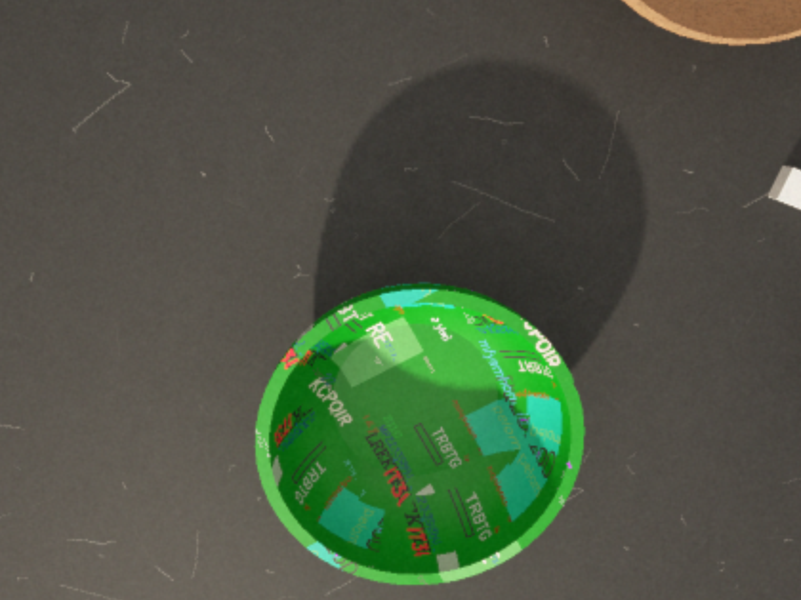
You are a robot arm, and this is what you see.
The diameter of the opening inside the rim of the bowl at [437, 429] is 103 mm.
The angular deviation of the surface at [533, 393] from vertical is 35 degrees.
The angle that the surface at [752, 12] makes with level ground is 54 degrees.
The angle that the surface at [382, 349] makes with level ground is 0 degrees.
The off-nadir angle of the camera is 17 degrees.
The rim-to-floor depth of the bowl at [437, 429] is 38 mm.
